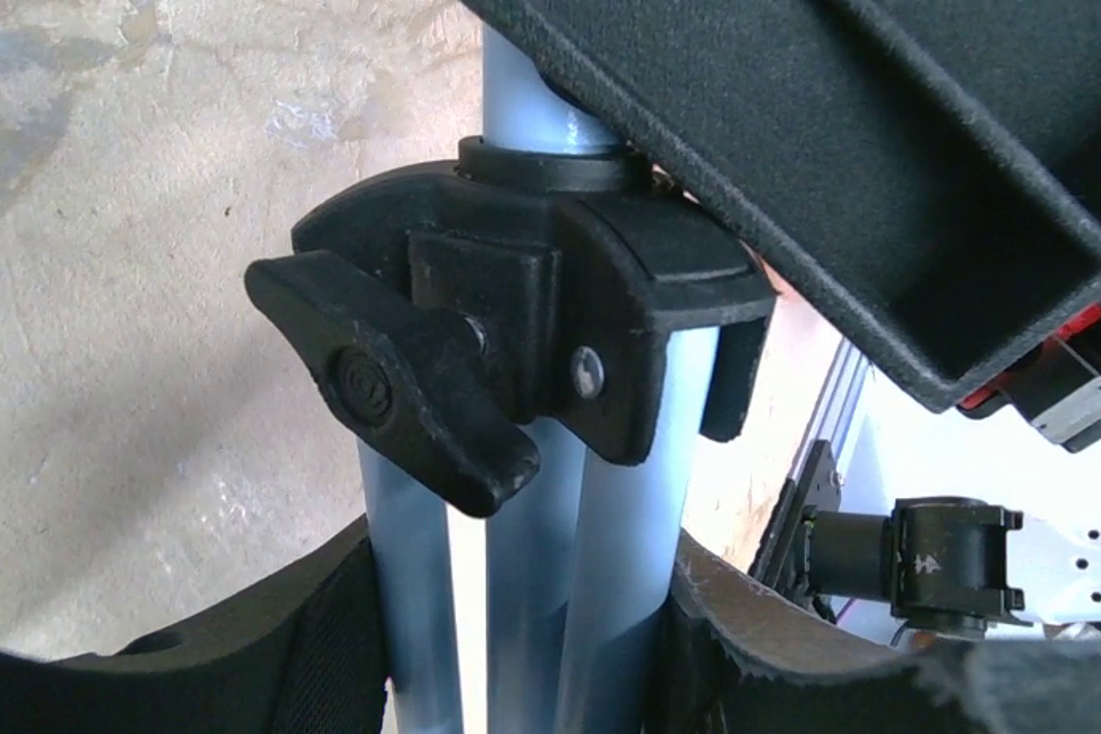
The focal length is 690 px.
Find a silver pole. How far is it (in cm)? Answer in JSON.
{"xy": [631, 494], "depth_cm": 8.2}
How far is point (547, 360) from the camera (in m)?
0.078
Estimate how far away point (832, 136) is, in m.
0.074
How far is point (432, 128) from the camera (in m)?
0.237
